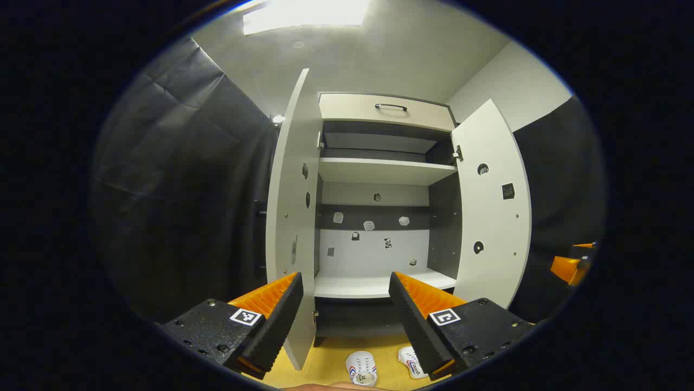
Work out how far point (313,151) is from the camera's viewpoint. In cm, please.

Point (313,151) sits about 41.2 cm away.

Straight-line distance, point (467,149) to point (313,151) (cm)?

Somewhere around 46.0 cm.

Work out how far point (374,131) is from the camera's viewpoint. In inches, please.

Roughly 23.2 in from the viewpoint.

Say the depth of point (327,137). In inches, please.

25.4 in.

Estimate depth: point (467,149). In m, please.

The depth is 0.422 m.

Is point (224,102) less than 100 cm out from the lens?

yep

